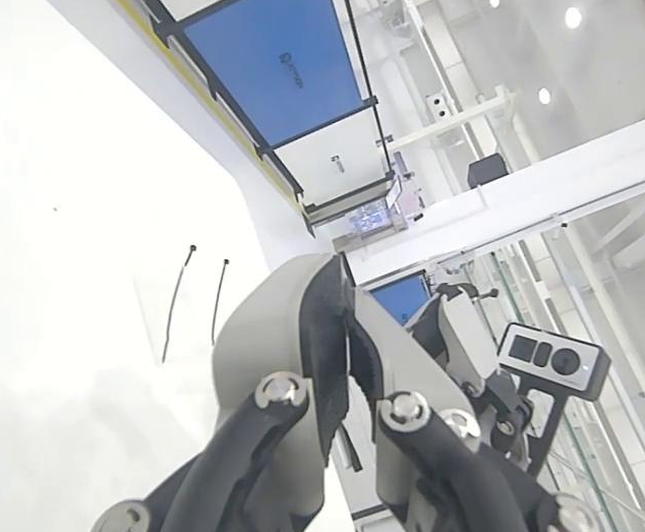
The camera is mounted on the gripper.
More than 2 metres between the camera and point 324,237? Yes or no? Yes.
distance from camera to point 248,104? 2.95 metres.
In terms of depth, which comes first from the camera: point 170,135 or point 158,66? Point 170,135.
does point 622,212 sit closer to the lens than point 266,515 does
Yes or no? No.
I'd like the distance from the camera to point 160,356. 0.36 metres.
